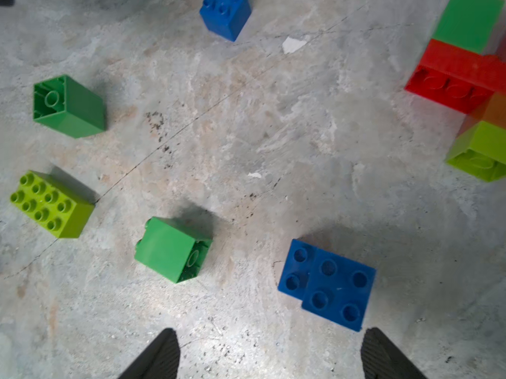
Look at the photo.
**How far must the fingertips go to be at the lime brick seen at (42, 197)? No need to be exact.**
24cm

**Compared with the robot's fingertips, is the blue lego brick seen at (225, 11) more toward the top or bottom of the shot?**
Top

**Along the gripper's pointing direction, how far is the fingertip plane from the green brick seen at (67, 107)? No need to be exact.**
15cm

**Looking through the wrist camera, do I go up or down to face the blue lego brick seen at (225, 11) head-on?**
Up

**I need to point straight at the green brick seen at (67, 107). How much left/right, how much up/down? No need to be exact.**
Left by 16cm, up by 6cm

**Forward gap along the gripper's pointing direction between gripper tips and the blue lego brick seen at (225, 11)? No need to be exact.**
20cm

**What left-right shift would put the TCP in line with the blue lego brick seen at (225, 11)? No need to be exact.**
Left by 4cm

